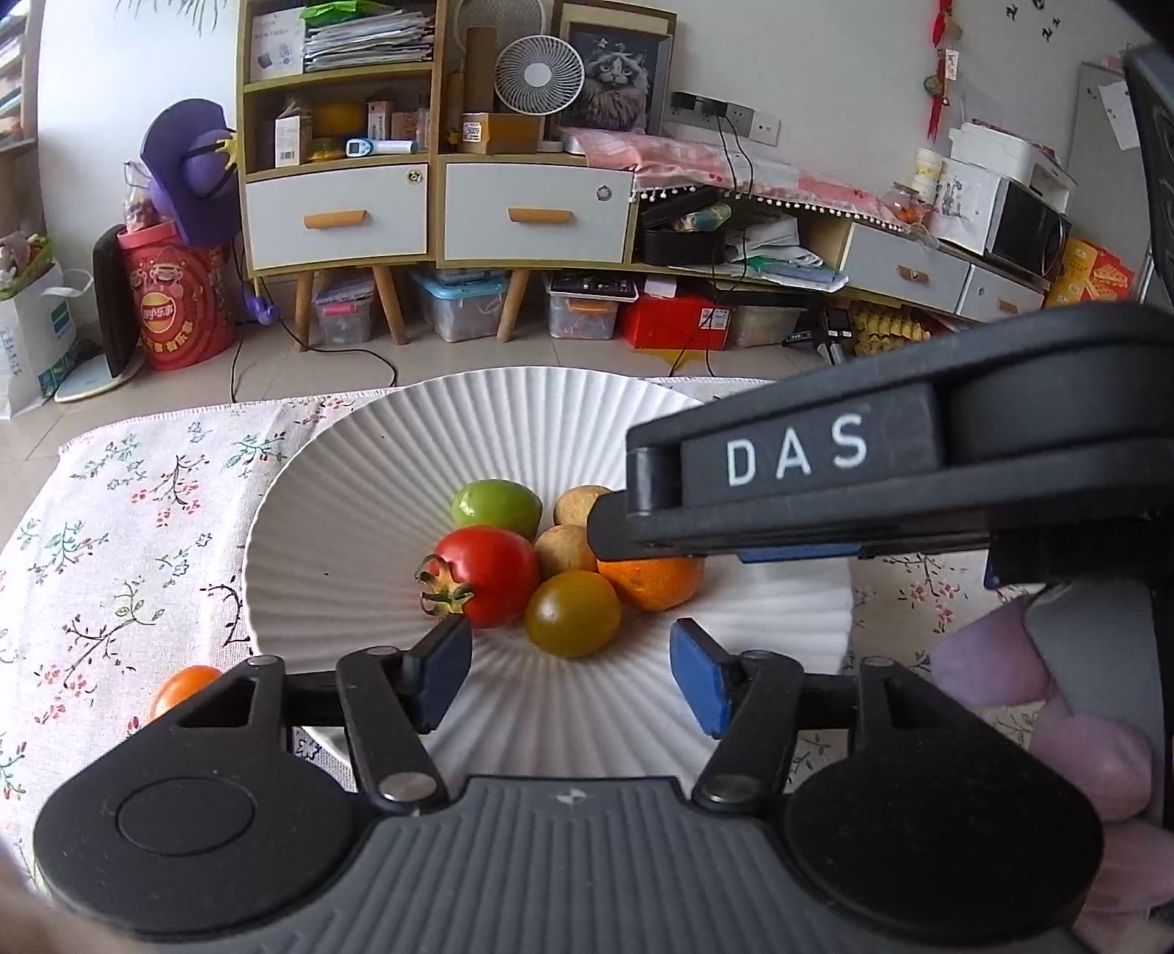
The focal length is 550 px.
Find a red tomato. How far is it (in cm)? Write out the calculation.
Position in the image: (483, 571)
Endpoints: (425, 560), (533, 590)
Size in the image = √((533 - 425)² + (590 - 560)²) = 112 px
Real size ≈ 3.7 cm
Depth = focal length · real size / size in the image = 550 · 3.7 / 112 = 18.2 cm
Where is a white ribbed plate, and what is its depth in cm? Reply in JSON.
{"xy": [344, 528], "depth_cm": 19.1}
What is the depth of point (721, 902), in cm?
4.2
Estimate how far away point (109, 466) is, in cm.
24.5
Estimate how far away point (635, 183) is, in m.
0.934
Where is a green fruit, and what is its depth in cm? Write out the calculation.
Position in the image: (503, 505)
Endpoints: (453, 498), (541, 515)
Size in the image = √((541 - 453)² + (515 - 498)²) = 90 px
Real size ≈ 3.4 cm
Depth = focal length · real size / size in the image = 550 · 3.4 / 90 = 20.8 cm
